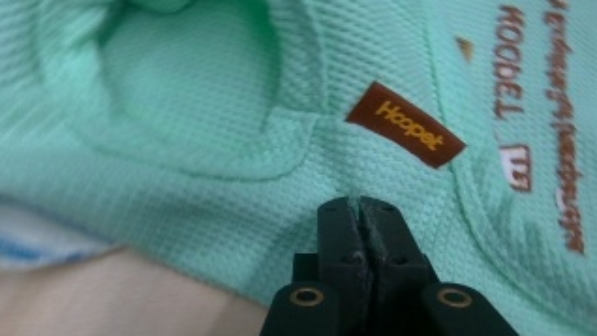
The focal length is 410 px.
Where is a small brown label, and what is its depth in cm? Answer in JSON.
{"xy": [383, 113], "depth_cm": 11.3}
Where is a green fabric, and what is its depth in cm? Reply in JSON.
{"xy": [143, 107], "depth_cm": 10.4}
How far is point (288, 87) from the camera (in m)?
0.116
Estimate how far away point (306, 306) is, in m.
0.068
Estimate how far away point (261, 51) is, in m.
0.114
